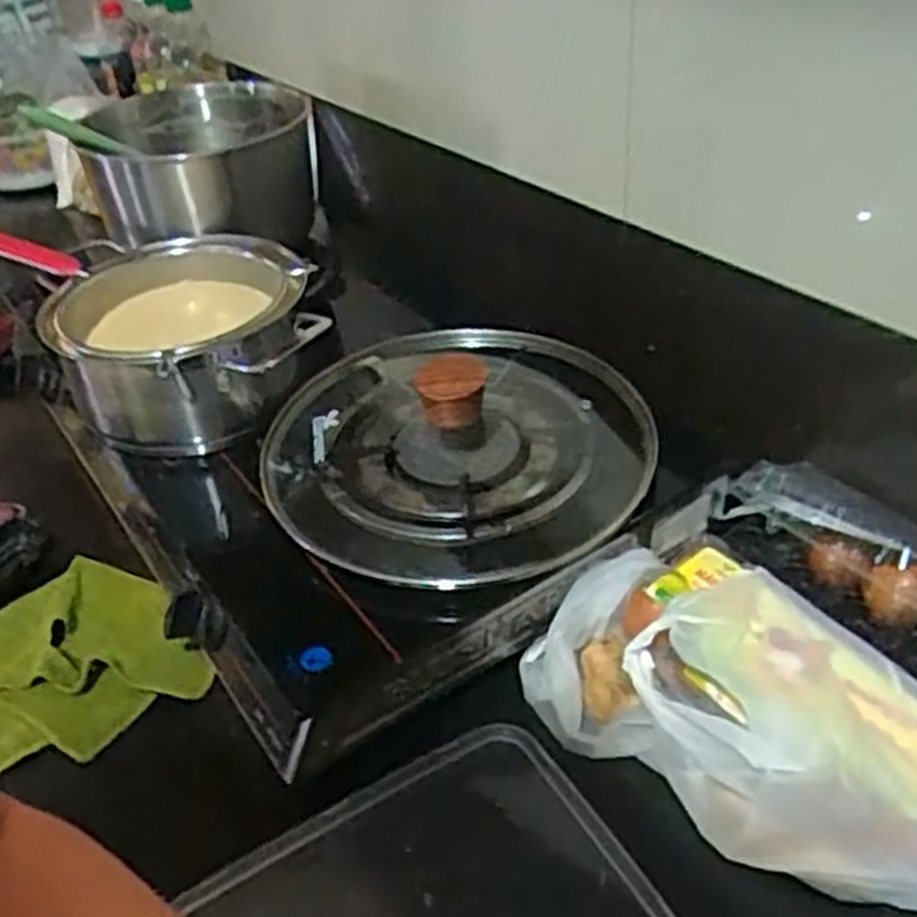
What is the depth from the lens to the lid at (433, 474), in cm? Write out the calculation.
Opposite edges: (261, 489), (656, 426)
Real size parallel to the image plane ≈ 28.9 cm
Size in pixels = sqrt((656 - 261)^2 + (489 - 426)^2) = 400 px
Focal length ≈ 920 px
Depth = focal length * real size / size in pixels = 920 * 28.9 / 400 = 66.5 cm
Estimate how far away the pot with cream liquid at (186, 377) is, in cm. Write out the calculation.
Opposite edges: (35, 326), (332, 326)
Real size parallel to the image plane ≈ 24.5 cm
Size in pixels = 332 - 35 = 297 px
Depth = focal length * real size / size in pixels = 920 * 24.5 / 297 = 75.9 cm
